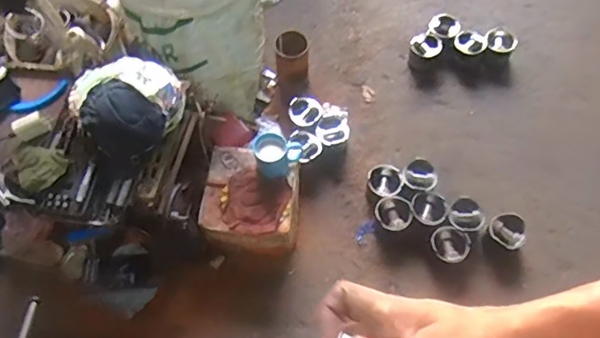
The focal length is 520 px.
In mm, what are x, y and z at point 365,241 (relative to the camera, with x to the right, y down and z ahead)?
(172, 190, 1371)

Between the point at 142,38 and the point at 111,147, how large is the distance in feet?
1.371

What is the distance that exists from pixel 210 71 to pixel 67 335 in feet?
2.494

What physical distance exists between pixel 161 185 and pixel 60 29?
43.7cm

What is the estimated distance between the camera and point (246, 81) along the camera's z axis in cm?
153.6

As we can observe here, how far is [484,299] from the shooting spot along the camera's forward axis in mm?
1236

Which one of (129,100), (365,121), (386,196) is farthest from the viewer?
(365,121)

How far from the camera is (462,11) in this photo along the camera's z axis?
1770mm

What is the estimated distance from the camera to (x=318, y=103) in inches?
59.49

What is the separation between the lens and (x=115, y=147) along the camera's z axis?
3.475ft

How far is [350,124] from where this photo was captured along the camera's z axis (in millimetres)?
1539

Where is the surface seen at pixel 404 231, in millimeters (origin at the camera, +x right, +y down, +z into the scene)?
(265, 158, 1324)

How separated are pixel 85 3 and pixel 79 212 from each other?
2.285 feet

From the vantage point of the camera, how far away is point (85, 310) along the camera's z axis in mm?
1298

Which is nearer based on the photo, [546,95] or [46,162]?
[46,162]

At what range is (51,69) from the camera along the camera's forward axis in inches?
48.73

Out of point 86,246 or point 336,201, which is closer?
point 86,246

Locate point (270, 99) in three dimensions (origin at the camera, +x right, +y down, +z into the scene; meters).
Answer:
(-0.090, -0.213, 1.598)

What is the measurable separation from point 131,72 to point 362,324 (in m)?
0.863

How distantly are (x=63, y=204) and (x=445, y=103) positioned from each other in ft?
3.612

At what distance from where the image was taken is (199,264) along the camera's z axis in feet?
4.298

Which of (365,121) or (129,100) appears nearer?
(129,100)

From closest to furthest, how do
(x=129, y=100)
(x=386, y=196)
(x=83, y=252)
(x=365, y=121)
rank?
(x=129, y=100) → (x=83, y=252) → (x=386, y=196) → (x=365, y=121)
